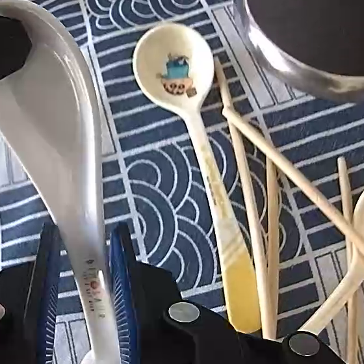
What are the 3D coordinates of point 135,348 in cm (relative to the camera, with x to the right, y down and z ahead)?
(-0.8, 3.4, 7.8)

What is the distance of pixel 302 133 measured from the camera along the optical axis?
0.632 feet

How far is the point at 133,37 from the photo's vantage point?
0.22 m

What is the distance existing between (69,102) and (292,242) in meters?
0.12

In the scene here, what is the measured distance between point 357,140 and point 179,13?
12.6 cm

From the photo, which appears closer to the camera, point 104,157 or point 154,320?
point 154,320

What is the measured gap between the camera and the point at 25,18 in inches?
3.82

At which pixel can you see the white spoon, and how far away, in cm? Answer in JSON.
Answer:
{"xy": [59, 152], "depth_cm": 11.0}

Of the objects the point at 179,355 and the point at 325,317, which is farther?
the point at 325,317

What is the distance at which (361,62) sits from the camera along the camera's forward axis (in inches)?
7.00

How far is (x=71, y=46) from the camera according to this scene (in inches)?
3.97

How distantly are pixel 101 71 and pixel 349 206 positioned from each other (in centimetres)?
15.0

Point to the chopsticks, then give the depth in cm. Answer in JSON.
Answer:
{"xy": [305, 186], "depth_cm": 17.0}

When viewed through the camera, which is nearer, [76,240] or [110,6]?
[76,240]

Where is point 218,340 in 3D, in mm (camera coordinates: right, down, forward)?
(9, 32, 78)

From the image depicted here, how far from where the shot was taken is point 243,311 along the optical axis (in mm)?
163

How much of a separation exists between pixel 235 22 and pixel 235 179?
9.4 cm

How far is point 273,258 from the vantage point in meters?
0.17

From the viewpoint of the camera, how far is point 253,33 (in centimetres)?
20.8
